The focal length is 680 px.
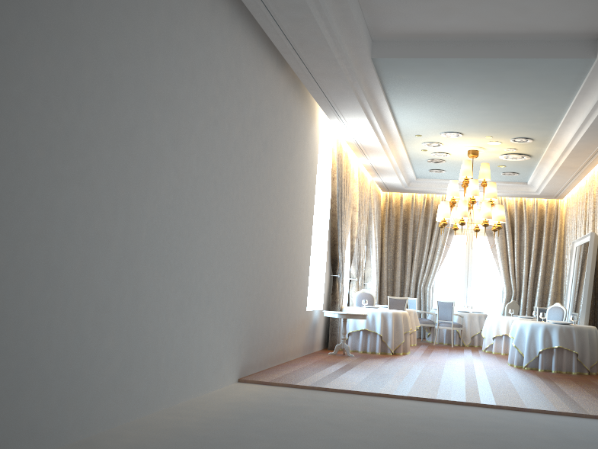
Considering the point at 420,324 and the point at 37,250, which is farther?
the point at 420,324

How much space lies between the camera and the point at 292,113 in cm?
1007

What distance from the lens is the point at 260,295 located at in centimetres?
898

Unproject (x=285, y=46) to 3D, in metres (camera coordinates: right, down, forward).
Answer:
(-0.17, -2.18, 8.23)

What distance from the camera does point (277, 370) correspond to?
939 centimetres

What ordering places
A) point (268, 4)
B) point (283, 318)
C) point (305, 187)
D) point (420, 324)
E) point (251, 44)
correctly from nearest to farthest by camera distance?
point (268, 4)
point (251, 44)
point (283, 318)
point (305, 187)
point (420, 324)

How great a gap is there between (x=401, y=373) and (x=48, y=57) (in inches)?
287

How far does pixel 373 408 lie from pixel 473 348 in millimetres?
9802

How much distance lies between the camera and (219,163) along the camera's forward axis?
23.7 feet

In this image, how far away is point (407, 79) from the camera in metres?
9.92

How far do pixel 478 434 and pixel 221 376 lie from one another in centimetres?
297

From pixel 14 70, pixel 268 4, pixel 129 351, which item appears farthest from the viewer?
pixel 268 4

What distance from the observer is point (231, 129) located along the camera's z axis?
7.54 meters

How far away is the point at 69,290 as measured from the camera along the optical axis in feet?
15.3

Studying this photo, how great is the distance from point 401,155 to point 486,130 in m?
2.84

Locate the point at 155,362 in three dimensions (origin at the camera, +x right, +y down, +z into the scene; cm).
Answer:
(-125, 121, 602)

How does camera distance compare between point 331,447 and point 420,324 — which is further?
point 420,324

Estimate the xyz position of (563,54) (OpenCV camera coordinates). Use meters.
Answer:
(3.41, -2.19, 8.53)

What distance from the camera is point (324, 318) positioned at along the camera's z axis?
43.4 feet

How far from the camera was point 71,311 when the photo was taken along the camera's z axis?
15.4ft

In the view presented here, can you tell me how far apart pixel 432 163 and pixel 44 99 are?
12.7 meters

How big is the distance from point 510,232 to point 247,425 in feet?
46.5

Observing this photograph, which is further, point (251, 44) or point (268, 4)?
point (251, 44)
